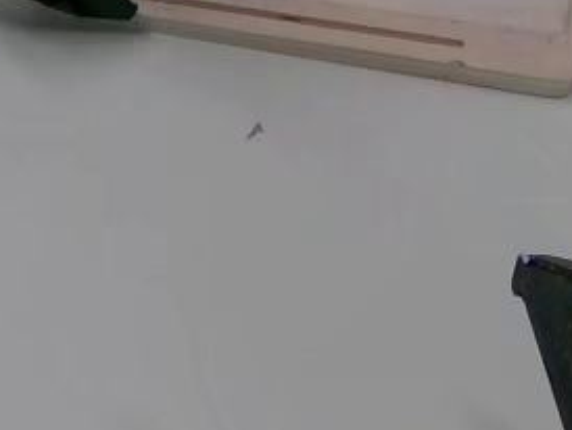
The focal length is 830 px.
Relative to the camera, the spot at pixel (487,88) sits at a depth of 10 in.
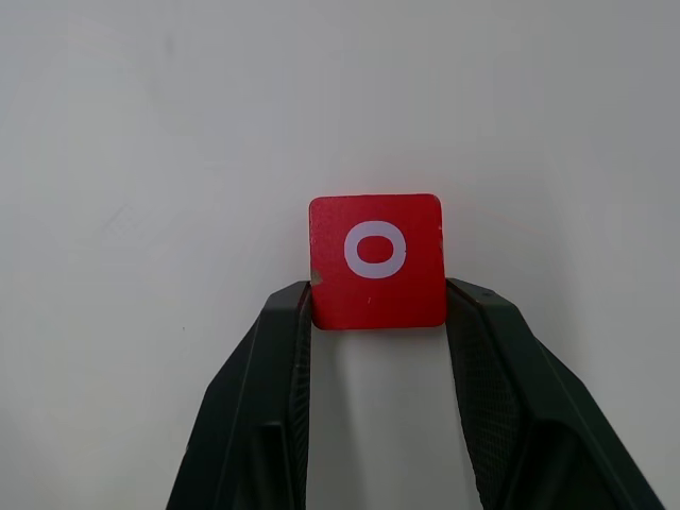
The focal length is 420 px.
Relative to the camera, the spot at pixel (184,337) sits at a depth of 4 in.
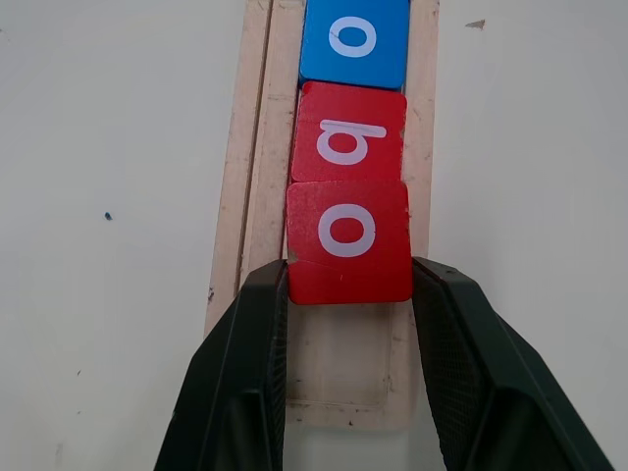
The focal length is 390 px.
Relative to the camera, the spot at pixel (494,34) sits at a depth of 6 in.
